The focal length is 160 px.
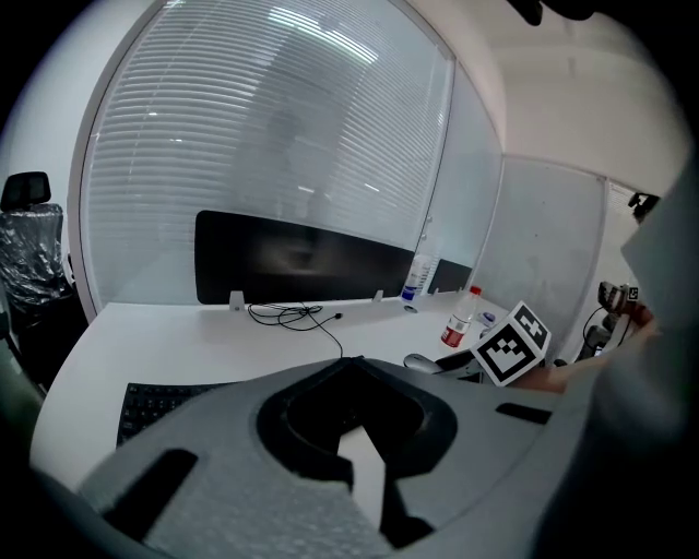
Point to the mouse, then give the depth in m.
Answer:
[423, 361], 0.269 m

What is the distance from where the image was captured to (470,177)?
846mm

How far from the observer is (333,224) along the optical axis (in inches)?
20.37

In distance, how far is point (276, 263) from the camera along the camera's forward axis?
42.0cm

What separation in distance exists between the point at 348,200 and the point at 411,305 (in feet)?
1.844

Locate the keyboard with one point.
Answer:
(154, 404)

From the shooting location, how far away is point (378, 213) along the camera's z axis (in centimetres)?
59.5

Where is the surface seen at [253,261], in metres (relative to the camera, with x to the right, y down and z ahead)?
(-0.243, -0.043, 0.383)

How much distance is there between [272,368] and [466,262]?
1522 millimetres

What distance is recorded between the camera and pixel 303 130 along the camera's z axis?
35.5 centimetres

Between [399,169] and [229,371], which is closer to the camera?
[229,371]

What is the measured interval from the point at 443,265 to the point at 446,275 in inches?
4.57

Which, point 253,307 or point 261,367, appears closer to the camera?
point 261,367

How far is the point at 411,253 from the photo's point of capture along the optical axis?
2.377 feet

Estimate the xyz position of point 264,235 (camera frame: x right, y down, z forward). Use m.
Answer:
(-0.209, -0.106, 0.374)

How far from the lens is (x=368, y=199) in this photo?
551mm

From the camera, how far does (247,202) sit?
1.184ft

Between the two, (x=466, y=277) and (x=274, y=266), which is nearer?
(x=274, y=266)

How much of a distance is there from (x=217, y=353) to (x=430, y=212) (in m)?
0.950
